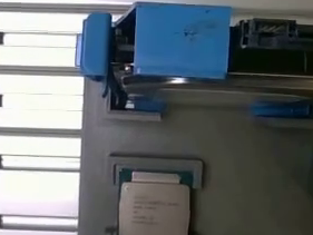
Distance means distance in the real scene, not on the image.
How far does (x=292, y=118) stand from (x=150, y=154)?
3.42 inches

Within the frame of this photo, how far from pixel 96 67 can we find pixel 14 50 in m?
0.182

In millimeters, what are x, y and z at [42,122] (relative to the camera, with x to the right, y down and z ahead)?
(-75, 4, 281)

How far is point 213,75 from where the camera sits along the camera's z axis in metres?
0.121

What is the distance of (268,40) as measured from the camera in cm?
12.9

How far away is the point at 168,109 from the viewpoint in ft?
0.904

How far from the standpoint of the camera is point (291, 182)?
280 mm

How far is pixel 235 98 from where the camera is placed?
0.278m

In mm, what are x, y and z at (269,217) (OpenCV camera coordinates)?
(71, 63, 280)

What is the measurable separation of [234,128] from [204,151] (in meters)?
0.024

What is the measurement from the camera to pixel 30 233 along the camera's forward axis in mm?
282

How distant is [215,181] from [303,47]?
16.1cm

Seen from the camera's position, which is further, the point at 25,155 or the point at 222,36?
the point at 25,155

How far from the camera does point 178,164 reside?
26.8cm

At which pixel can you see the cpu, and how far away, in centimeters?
(155, 212), 26.4 centimeters

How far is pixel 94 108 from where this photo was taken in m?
0.274

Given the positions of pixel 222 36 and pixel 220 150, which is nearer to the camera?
pixel 222 36

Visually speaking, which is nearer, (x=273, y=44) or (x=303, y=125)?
(x=273, y=44)
